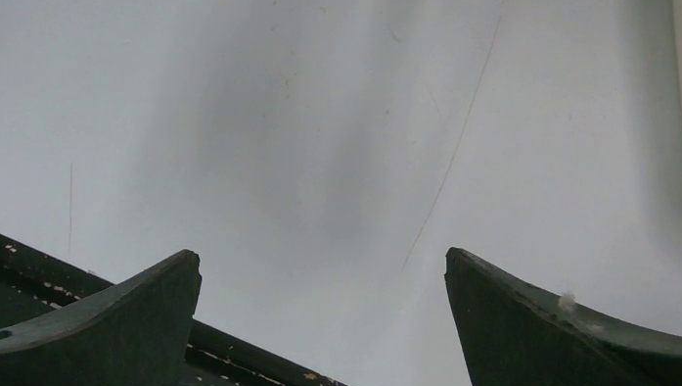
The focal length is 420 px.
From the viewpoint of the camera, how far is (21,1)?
1.014 ft

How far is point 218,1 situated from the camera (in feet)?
1.001

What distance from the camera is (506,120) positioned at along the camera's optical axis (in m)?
0.298

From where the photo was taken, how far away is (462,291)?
0.438ft

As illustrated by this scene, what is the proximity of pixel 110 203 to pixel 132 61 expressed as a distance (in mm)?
106

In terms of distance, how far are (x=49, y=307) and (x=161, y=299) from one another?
264 mm

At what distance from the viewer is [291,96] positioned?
30.3 cm

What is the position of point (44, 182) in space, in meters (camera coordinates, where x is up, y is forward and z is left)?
(0.008, 0.307, 0.224)

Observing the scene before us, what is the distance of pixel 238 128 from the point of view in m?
0.303

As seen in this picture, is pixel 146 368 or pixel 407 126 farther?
pixel 407 126

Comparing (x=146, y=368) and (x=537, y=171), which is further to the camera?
(x=537, y=171)

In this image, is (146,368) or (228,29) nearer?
(146,368)

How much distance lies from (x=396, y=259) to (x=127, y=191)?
0.204m

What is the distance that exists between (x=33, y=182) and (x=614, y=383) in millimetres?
369

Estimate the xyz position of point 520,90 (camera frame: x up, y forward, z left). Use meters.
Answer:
(0.070, 0.298, -0.123)

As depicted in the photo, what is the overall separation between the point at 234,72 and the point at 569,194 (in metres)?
0.251

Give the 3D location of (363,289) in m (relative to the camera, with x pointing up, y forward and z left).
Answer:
(-0.069, 0.300, -0.016)

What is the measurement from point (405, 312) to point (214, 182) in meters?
0.166

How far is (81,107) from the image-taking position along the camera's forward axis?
0.307 meters

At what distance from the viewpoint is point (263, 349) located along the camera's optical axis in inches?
11.93

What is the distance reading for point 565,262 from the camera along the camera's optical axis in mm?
296
